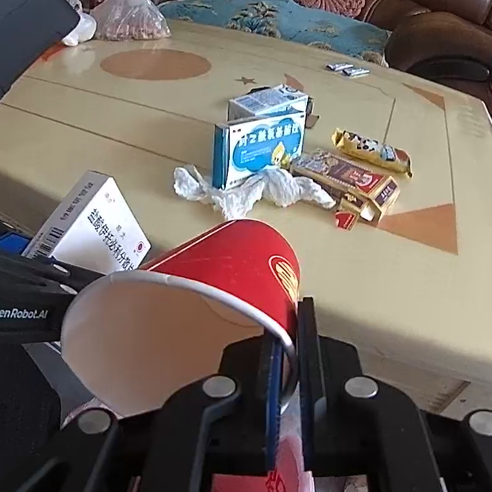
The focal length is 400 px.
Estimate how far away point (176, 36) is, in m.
0.84
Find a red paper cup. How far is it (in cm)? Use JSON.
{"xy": [141, 334], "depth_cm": 12.6}
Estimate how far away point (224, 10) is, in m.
1.38
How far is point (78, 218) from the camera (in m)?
0.17
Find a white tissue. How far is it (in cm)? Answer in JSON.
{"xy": [270, 182], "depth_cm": 36.3}
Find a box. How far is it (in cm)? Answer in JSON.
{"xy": [249, 144], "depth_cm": 35.9}
